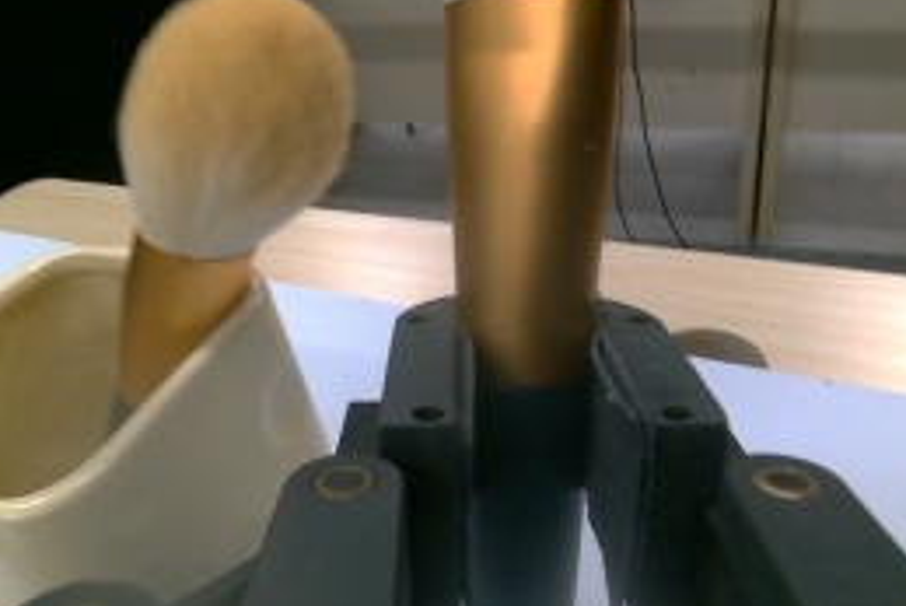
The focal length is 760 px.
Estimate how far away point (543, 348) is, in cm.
7.8
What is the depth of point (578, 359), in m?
0.080
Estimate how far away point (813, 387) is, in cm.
27.0
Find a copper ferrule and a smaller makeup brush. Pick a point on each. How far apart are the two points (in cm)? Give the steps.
Copper ferrule: at (533, 33), depth ≈ 7.1 cm
Smaller makeup brush: at (239, 89), depth ≈ 13.6 cm
Difference in the image plane ≈ 4.8 cm
Depth difference = 13.6 − 7.1 = 6.5 cm
Total distance = √(difference in the image plane² + depth difference²) = √(4.8² + 6.5²) = 8.1 cm
